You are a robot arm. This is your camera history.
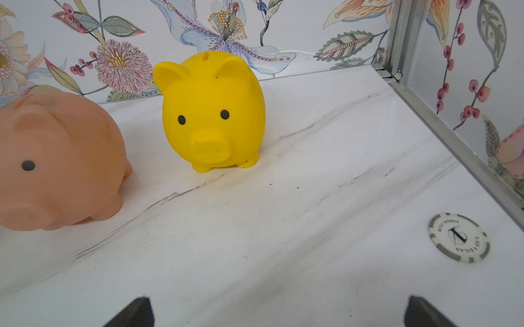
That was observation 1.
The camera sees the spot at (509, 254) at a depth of 18.1 centimeters.
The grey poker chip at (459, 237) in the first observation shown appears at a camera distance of 19.5 centimeters.
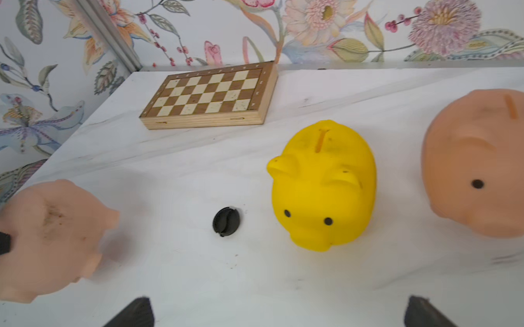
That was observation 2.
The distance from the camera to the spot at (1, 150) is 56.3 centimeters.
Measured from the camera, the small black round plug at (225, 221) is 33.0 centimeters away.
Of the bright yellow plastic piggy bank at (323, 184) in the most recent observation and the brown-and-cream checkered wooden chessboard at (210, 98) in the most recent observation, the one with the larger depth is the brown-and-cream checkered wooden chessboard.
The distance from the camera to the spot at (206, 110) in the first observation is 22.1 centimeters.
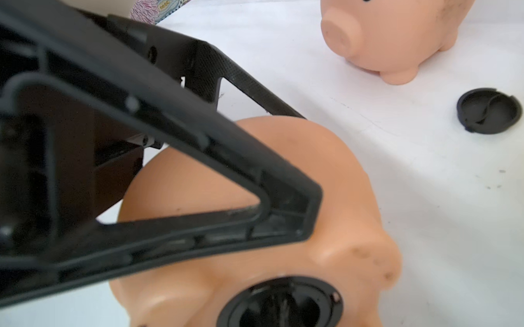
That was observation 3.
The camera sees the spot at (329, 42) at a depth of 20.1 centimeters.
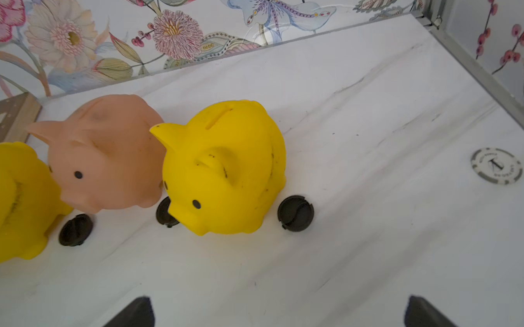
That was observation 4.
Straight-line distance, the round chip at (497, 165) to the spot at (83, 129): 38.7 centimeters.
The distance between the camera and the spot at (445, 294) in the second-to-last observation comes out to 12.8 centimeters.
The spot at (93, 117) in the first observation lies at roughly 23.5 centimeters from the camera.
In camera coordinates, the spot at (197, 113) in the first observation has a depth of 22.1 centimeters.
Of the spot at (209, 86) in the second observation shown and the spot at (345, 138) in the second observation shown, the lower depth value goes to the spot at (345, 138) in the second observation shown.
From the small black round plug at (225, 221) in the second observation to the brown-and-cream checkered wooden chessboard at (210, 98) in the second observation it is 22.3 centimeters.
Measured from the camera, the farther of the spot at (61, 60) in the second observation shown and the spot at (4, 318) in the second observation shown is the spot at (61, 60) in the second observation shown.
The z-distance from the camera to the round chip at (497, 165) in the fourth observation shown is 24.4 centimeters.
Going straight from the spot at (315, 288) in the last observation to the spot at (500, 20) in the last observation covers 43.4 centimeters.
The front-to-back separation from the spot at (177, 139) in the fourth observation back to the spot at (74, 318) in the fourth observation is 4.4 centimeters.
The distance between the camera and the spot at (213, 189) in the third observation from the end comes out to 37.8 centimeters.
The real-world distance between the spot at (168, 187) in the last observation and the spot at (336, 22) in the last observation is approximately 43.8 centimeters.
